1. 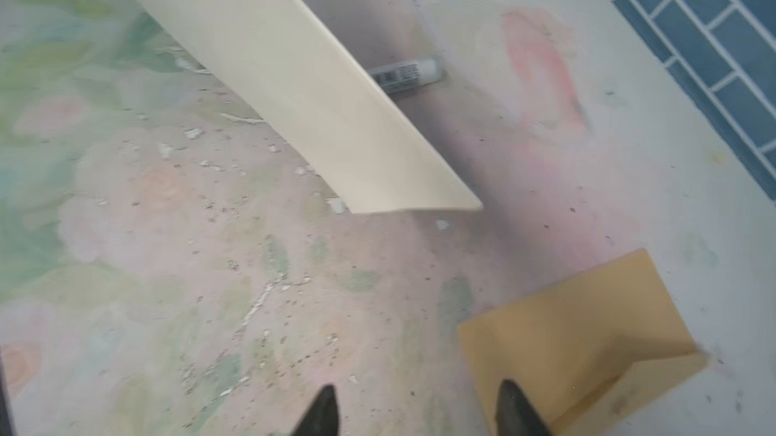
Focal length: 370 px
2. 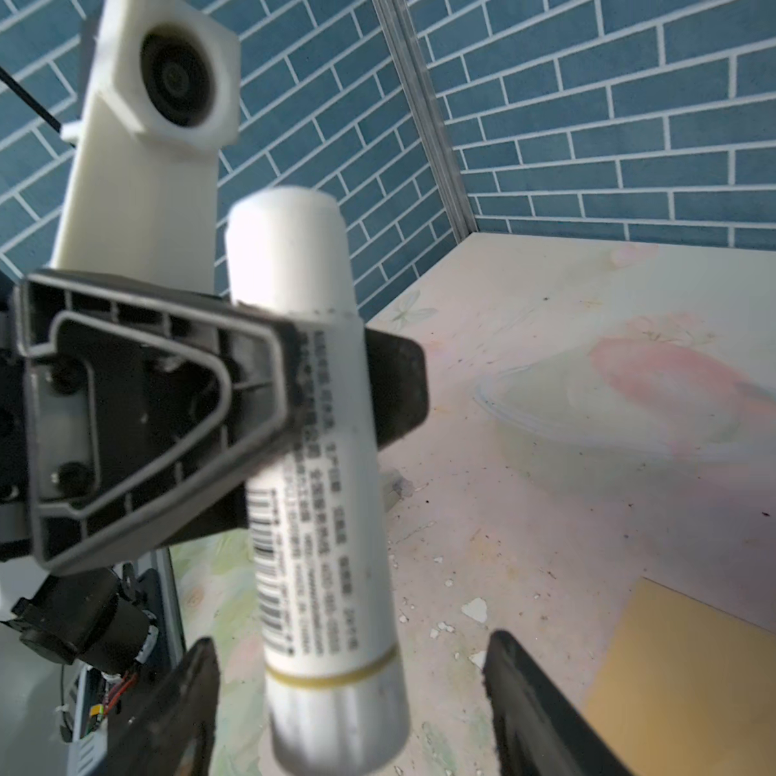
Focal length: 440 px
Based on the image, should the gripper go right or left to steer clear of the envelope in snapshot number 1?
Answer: Left.
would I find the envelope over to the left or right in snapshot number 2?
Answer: Right.
